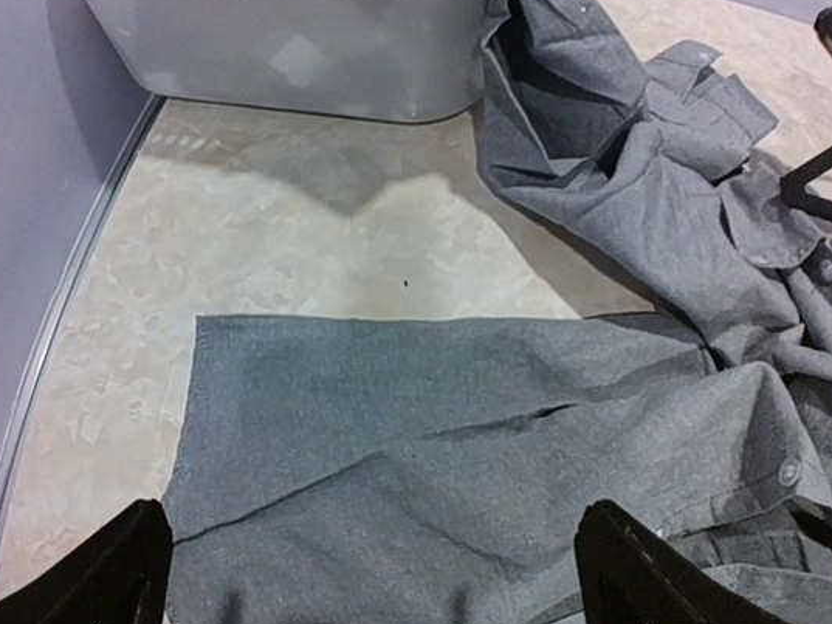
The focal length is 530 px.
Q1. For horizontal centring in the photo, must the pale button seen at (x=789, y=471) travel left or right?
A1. Left

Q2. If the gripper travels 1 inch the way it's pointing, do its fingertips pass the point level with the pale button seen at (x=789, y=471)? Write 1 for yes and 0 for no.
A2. 0

